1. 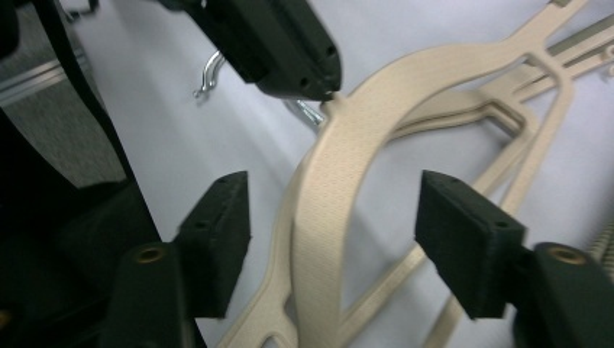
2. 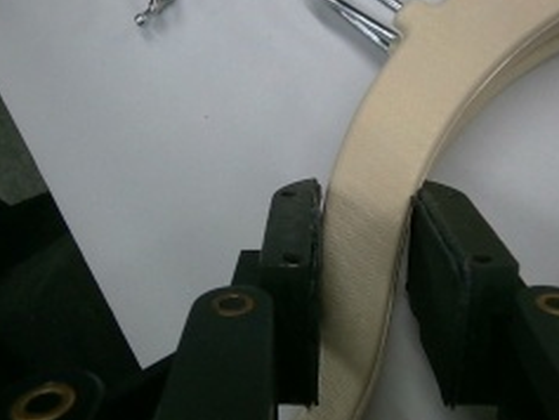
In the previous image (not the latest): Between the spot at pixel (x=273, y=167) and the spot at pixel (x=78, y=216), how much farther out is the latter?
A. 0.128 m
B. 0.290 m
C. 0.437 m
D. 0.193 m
A
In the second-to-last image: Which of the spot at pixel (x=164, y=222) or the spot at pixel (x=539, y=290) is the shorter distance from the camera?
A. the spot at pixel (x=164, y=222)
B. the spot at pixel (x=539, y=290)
B
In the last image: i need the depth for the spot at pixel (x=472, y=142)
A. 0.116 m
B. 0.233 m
A
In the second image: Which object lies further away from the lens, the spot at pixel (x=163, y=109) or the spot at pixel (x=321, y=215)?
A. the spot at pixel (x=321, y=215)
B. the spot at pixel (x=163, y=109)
B
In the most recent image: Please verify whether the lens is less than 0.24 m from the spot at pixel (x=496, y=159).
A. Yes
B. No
A
